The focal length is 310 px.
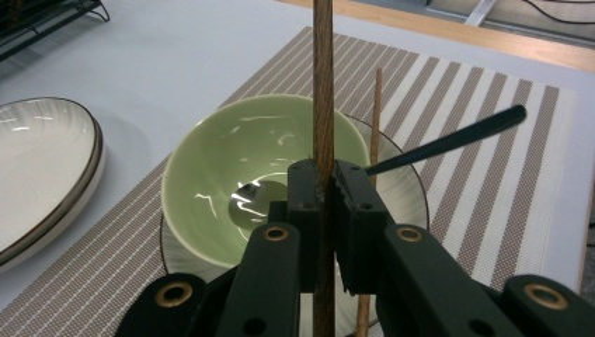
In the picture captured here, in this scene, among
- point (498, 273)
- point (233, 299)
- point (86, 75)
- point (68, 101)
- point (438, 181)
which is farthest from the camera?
point (86, 75)

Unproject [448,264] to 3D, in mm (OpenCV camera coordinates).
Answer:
(30, 20, 61)

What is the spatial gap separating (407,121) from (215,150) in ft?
0.585

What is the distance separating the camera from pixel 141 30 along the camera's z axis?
442 mm

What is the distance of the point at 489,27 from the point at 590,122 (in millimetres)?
1510

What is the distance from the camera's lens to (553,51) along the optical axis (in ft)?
1.153

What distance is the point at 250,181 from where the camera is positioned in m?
0.237

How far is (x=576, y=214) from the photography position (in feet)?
0.715

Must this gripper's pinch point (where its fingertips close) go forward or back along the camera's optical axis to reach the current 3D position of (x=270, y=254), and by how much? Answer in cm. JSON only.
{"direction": "back", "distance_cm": 4.9}

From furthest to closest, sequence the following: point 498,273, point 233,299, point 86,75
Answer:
point 86,75, point 498,273, point 233,299

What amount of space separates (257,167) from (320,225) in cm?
16.8

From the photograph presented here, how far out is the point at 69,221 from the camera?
0.745 feet

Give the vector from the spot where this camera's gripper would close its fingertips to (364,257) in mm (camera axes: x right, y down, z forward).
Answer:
(8, 16, -36)

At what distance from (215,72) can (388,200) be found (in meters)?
0.253

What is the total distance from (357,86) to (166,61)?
244 millimetres

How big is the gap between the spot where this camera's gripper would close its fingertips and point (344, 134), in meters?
0.088

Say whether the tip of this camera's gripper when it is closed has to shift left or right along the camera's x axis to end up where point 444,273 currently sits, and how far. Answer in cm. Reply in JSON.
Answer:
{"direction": "right", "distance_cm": 2.0}

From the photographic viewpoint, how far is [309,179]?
0.090m

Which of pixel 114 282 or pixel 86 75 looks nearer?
pixel 114 282

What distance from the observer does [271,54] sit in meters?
0.372

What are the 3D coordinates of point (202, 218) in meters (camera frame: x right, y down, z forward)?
(-0.062, 0.034, 0.202)

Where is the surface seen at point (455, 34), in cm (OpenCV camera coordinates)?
(20.3, -16.9, 38.6)

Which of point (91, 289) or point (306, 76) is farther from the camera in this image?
point (306, 76)

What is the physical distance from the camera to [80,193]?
0.229 metres

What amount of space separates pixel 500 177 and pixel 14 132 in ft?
1.467

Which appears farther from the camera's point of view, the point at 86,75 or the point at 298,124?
the point at 86,75

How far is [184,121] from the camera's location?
31.5 centimetres
